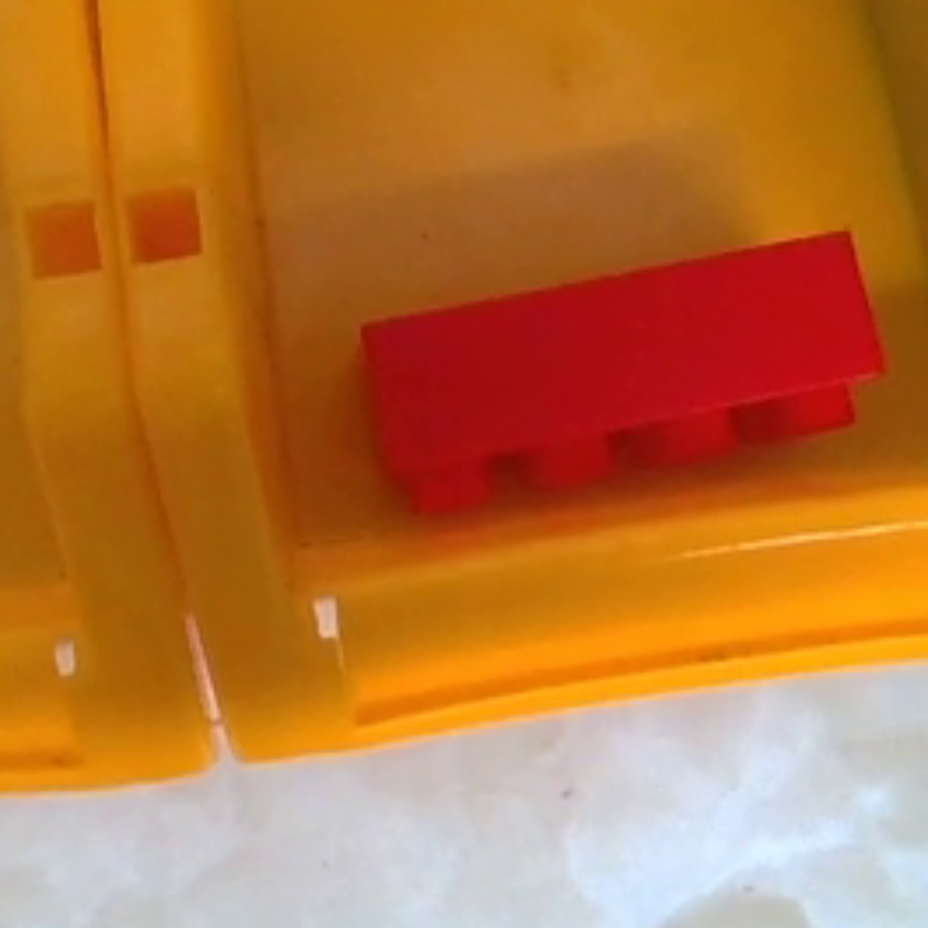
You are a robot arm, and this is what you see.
In the real world, the longest dimension of the red lego is about 6.4 centimeters.
The span of the red lego from edge to edge is 2.5 centimeters.
